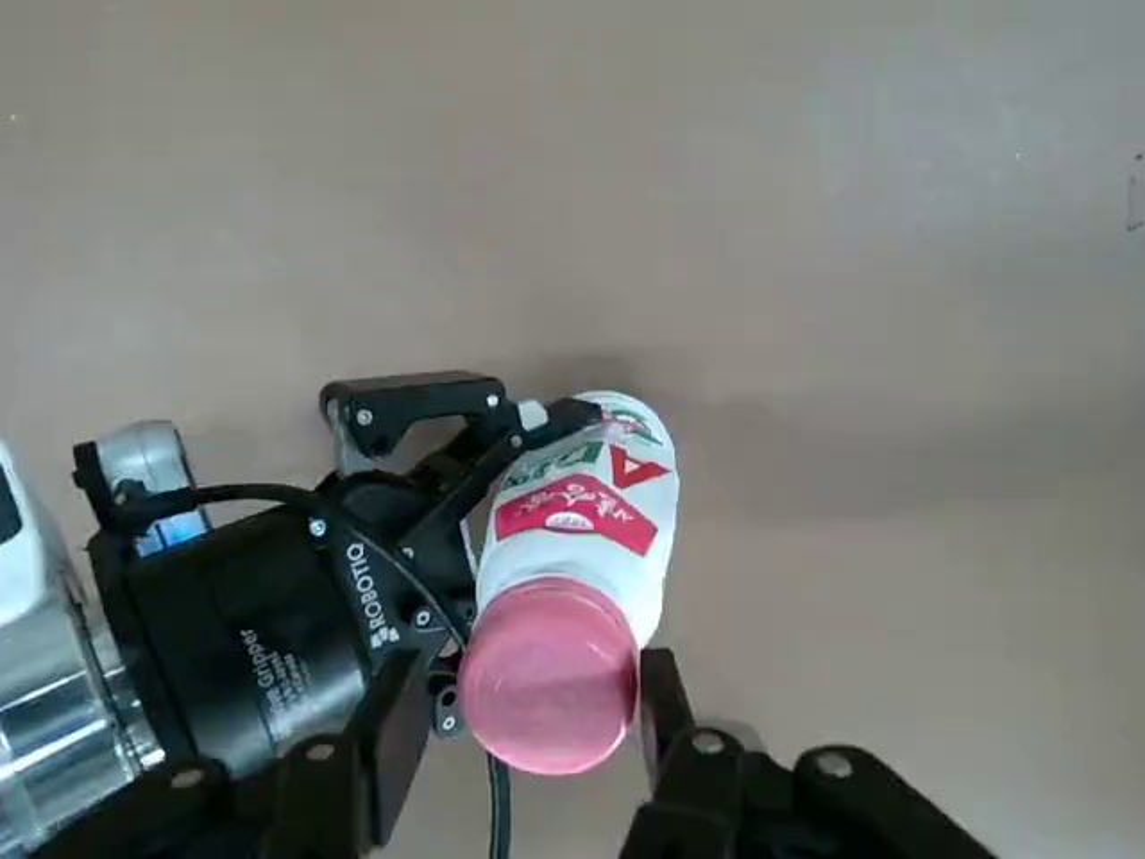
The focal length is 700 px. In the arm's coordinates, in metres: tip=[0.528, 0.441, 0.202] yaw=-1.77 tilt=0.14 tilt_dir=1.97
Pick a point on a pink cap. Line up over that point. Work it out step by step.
Pink cap: pixel (551, 677)
Spot straight below the gripper: (537, 675)
Offset right in the picture: about 0.004 m
Offset up in the picture: about 0.004 m
Picture right, in the arm's axes = (cos(yaw), sin(yaw)) = (cos(-1.77), sin(-1.77)) = (-0.198, -0.980)
Picture up, in the arm's axes = (-sin(yaw), cos(yaw)) = (0.980, -0.198)
Move = offset right * picture right + offset up * picture up = 0.004 * (-0.198, -0.980) + 0.004 * (0.980, -0.198) = (0.003, -0.005) m
Goal = tip + move = (0.528, 0.441) + (0.003, -0.005) = (0.531, 0.436) m
Distance to move = sqrt(0.003^2 + (-0.005)^2) = 0.006 m
Lined up before the move (within 0.02 m)? 0.006 < 0.02, so yes
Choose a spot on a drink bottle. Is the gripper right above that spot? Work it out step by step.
Drink bottle: pixel (582, 509)
Spot straight below the gripper: (537, 675)
Offset right in the picture: about 0.005 m
Offset up in the picture: about 0.026 m
Picture right, in the arm's axes = (cos(yaw), sin(yaw)) = (cos(-1.77), sin(-1.77)) = (-0.198, -0.980)
Picture up, in the arm's axes = (-sin(yaw), cos(yaw)) = (0.980, -0.198)
Move = offset right * picture right + offset up * picture up = 0.005 * (-0.198, -0.980) + 0.026 * (0.980, -0.198) = (0.024, -0.010) m
Goal = tip + move = (0.528, 0.441) + (0.024, -0.010) = (0.552, 0.431) m
Distance to move = sqrt(0.024^2 + (-0.010)^2) = 0.026 m
Lined up (within 0.02 m)? 0.026 >= 0.02, so no
